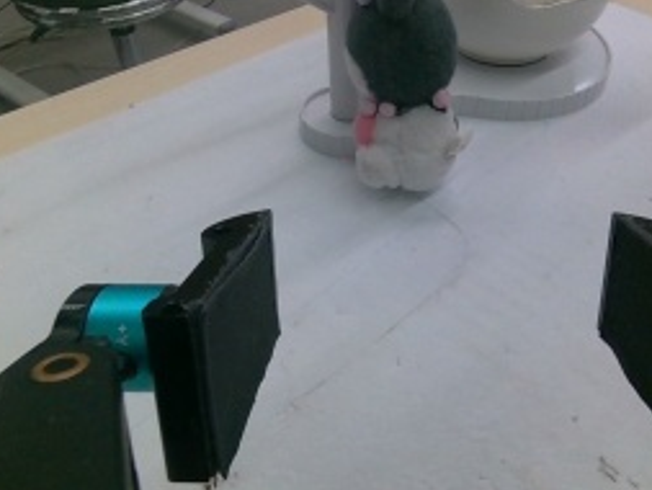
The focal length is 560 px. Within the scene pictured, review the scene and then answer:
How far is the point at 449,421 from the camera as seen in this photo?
0.716 ft

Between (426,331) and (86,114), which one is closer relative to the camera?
(426,331)

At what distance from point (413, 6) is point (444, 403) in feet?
0.578

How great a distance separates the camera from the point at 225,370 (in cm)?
8.1

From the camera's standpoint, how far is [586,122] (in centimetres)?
34.9

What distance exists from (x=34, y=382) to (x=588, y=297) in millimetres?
245

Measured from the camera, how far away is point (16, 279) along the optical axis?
0.922 ft

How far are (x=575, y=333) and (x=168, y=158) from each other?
24.3cm

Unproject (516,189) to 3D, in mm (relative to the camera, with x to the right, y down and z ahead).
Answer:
(108, -31, 307)

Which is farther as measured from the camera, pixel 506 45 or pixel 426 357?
pixel 506 45

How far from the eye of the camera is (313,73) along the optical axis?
1.312ft

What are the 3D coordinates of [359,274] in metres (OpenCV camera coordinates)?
(0.017, 0.014, 0.271)

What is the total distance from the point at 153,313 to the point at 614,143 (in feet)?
1.105

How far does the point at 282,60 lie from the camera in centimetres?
41.3

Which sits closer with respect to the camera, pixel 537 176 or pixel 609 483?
pixel 609 483

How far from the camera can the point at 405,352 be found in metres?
0.241

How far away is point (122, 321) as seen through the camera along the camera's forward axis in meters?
0.081

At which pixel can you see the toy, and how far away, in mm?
(400, 81), 264 mm
